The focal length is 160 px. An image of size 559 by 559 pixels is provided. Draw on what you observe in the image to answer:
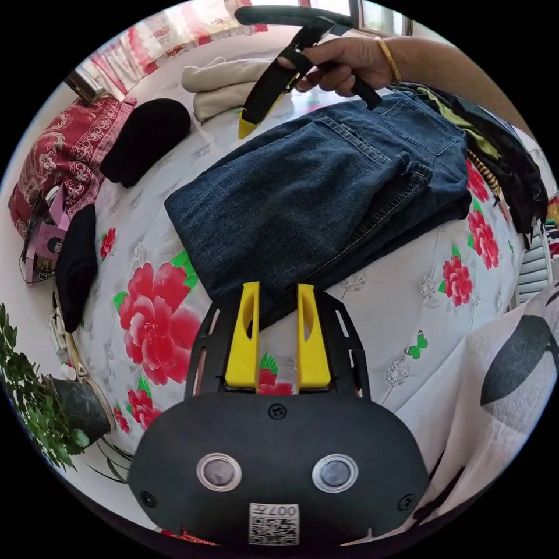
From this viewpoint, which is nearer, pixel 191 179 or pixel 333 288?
pixel 333 288

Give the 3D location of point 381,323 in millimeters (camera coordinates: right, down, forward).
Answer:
(122, 48, 173)

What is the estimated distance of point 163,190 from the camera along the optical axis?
0.799 ft

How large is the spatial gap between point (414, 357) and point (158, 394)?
395 mm

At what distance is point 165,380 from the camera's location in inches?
7.58

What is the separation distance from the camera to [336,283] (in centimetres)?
18.8

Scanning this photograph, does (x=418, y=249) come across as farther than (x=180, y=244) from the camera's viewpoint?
No

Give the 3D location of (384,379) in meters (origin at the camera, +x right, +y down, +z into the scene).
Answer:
(0.129, 0.120, 0.159)

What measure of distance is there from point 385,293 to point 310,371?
16.3 cm

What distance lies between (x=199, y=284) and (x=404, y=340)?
278mm

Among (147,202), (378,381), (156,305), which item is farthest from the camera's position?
(147,202)

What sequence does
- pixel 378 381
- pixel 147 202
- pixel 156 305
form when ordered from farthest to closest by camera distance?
1. pixel 147 202
2. pixel 156 305
3. pixel 378 381

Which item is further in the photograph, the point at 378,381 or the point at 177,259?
the point at 177,259

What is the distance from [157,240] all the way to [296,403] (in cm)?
29.8

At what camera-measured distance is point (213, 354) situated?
70 mm

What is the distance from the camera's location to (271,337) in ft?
0.61

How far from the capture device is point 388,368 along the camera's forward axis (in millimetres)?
161

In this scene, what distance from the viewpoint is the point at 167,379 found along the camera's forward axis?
0.631 feet

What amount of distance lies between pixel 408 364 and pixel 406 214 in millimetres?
200

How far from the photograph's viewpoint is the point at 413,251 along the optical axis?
0.588 feet

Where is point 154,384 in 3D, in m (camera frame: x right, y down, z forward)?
(-0.216, 0.170, 0.194)

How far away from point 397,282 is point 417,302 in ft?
0.13

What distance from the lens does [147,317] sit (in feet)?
0.68
